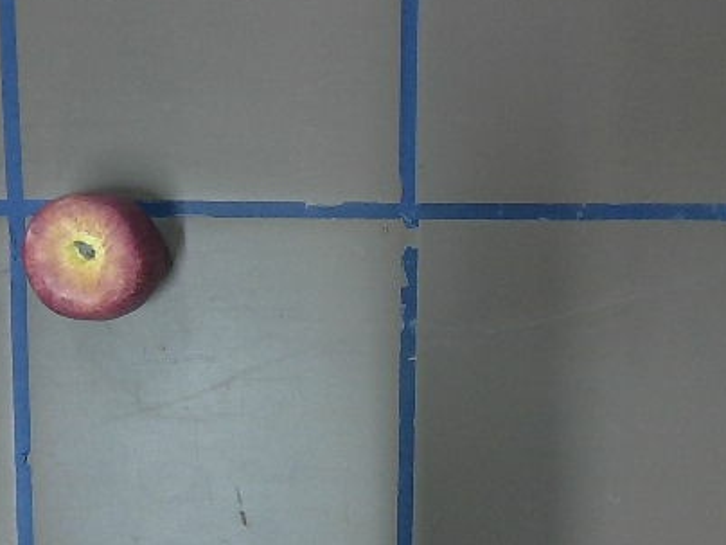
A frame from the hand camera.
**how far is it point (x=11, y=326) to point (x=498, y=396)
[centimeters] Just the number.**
30.4

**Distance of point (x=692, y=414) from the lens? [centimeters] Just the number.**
51.8

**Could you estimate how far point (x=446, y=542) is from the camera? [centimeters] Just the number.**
52.1

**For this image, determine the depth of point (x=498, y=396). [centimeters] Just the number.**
51.6

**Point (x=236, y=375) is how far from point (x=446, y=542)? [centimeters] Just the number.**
17.0

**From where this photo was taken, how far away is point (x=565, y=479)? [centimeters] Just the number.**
51.9

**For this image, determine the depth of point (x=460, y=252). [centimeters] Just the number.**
51.1

